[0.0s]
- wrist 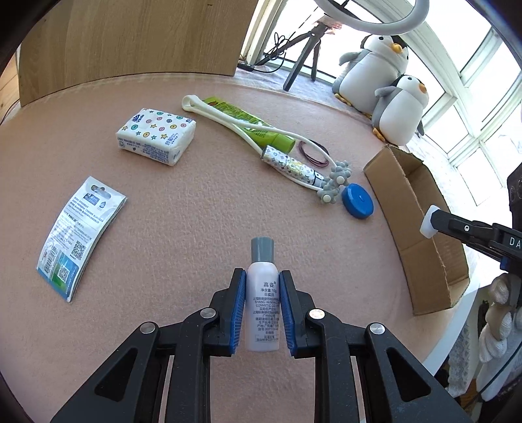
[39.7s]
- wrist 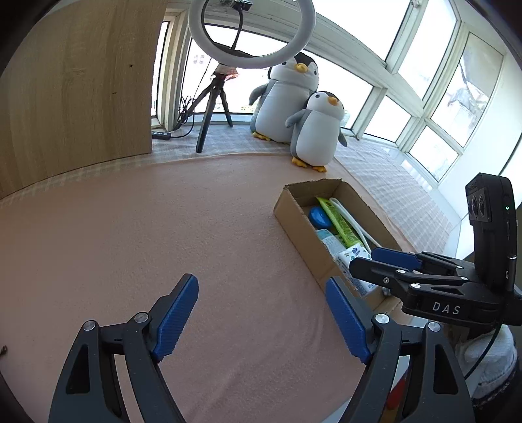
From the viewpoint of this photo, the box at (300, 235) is 30 centimetres away.
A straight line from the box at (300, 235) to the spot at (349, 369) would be 22 centimetres long.
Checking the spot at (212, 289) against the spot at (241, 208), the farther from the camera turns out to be the spot at (241, 208).
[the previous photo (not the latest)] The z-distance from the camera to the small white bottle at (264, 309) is 10 centimetres.
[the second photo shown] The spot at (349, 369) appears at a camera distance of 21 centimetres.
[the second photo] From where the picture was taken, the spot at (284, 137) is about 54 centimetres away.
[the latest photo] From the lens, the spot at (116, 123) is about 29 centimetres away.
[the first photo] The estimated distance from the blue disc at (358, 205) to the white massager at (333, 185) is 5 centimetres.
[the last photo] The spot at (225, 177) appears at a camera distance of 39 centimetres.
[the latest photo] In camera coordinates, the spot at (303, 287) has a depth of 28 centimetres.
